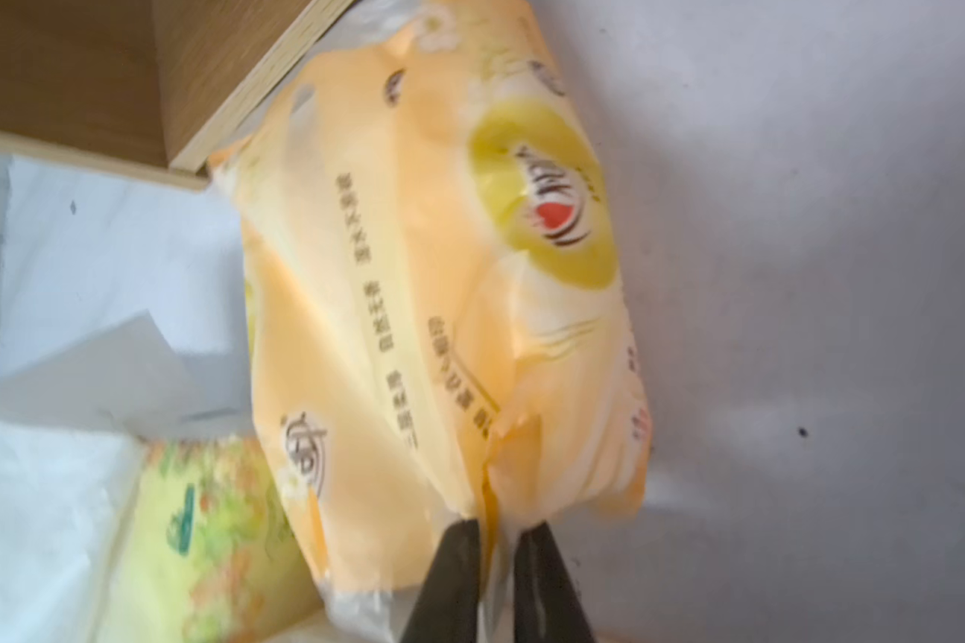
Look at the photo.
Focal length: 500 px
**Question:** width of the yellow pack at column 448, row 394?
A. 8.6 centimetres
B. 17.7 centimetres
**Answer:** A

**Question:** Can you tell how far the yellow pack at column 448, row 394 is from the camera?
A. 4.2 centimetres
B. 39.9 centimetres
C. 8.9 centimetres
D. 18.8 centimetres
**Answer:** C

